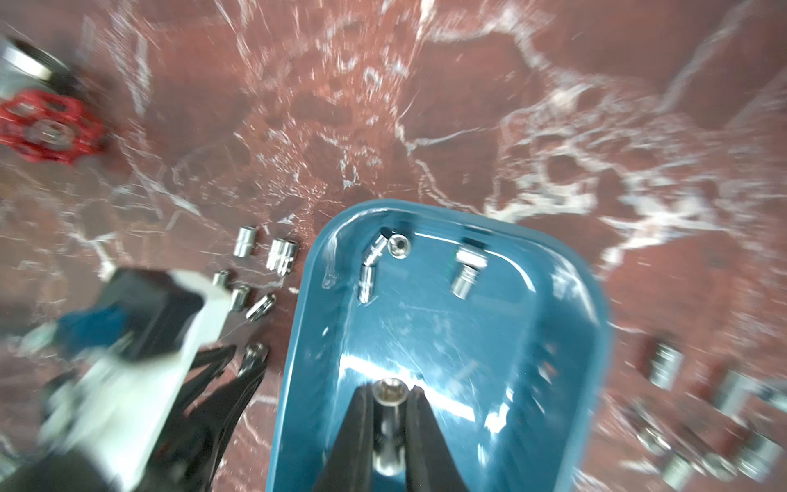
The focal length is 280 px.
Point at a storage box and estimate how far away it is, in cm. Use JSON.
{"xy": [447, 332], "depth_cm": 21.5}
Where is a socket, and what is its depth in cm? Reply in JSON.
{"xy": [387, 443], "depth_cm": 7.8}
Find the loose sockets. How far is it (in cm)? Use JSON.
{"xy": [666, 367], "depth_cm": 18.0}
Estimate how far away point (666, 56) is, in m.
0.180
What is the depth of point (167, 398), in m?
0.135
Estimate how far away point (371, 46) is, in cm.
21.6
